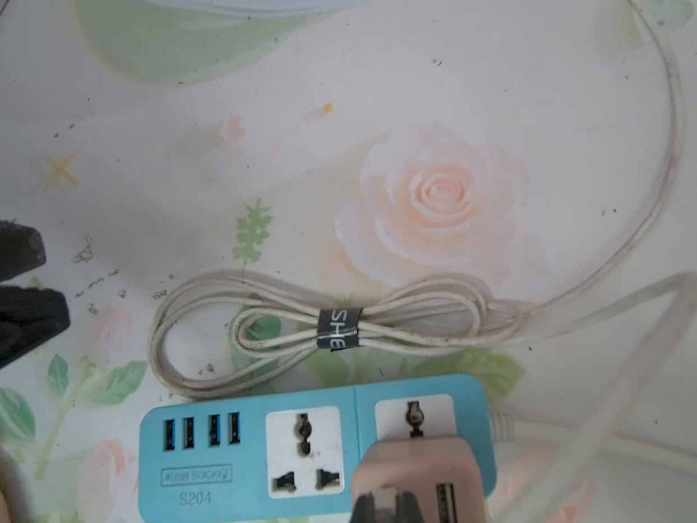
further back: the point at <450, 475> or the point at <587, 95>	the point at <587, 95>
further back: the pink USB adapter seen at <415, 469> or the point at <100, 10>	the point at <100, 10>
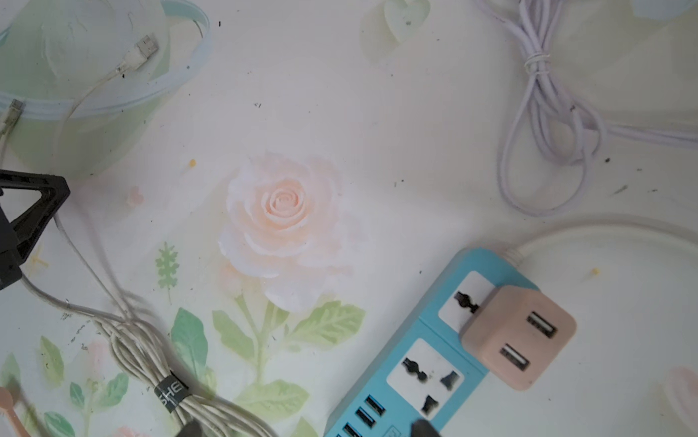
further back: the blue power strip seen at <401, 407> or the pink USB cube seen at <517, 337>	the blue power strip
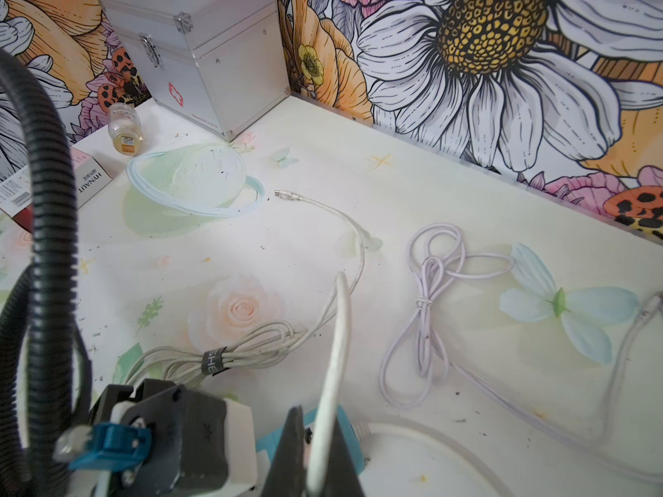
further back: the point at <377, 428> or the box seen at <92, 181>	the box seen at <92, 181>
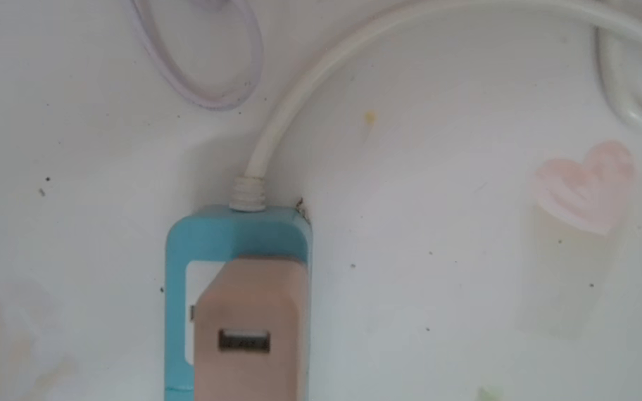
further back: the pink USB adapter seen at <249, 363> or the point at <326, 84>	the point at <326, 84>
